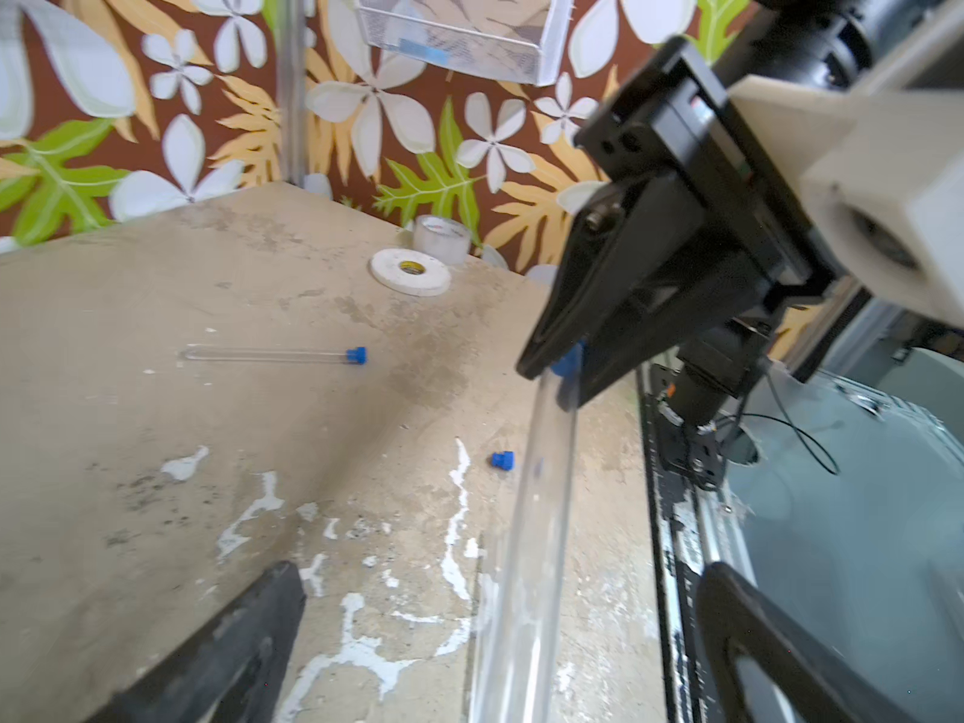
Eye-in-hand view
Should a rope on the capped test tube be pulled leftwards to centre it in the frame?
no
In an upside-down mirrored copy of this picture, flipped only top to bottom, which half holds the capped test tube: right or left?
left
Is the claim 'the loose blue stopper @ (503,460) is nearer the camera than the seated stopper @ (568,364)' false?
yes
